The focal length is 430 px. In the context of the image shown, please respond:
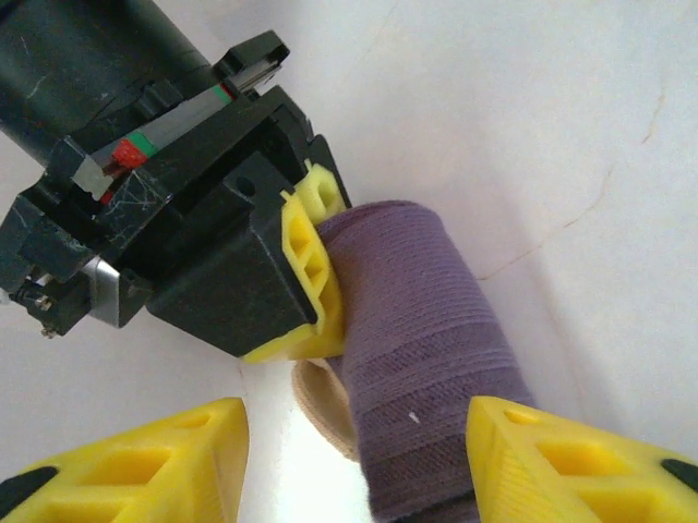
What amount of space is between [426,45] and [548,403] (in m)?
0.18

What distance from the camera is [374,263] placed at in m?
0.14

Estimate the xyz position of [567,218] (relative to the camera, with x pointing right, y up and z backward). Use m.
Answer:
(0.082, 0.016, -0.160)

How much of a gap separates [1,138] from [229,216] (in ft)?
1.55

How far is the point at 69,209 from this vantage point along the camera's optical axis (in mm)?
96

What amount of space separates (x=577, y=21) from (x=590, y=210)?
9.7cm

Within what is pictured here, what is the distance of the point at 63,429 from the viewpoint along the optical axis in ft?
0.77

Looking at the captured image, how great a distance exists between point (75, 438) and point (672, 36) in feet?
1.10

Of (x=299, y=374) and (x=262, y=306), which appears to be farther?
(x=299, y=374)

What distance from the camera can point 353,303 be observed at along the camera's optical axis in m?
0.14

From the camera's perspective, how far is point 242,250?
10.9 centimetres

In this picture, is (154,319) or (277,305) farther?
(154,319)

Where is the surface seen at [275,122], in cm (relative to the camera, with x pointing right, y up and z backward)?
(-2.2, 4.1, -12.7)

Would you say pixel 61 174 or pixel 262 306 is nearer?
pixel 61 174

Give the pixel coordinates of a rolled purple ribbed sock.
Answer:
(425, 361)

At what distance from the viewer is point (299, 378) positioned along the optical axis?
0.17 metres

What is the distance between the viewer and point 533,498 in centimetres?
6.1

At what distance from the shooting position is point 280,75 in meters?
0.27
